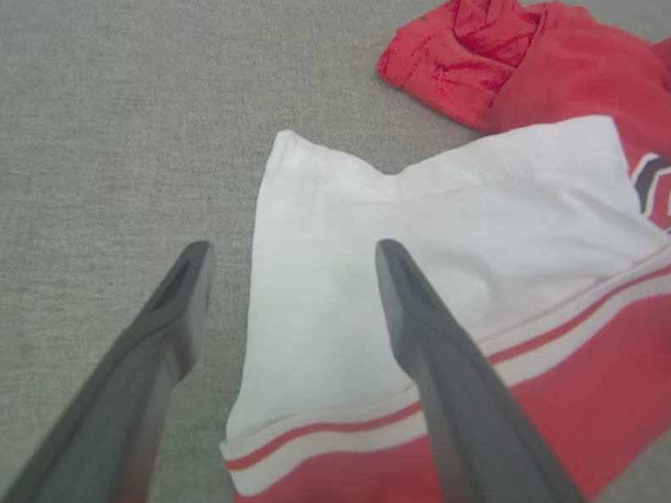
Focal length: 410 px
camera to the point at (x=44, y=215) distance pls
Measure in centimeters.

It's 14.9 centimeters away.

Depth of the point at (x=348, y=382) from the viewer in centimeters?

14.4 centimeters, roughly.

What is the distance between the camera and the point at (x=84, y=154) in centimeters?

Its depth is about 16.1 centimeters.

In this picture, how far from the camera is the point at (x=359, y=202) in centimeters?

Roughly 17.3 centimeters.

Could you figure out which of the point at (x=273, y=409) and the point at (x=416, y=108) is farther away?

the point at (x=416, y=108)

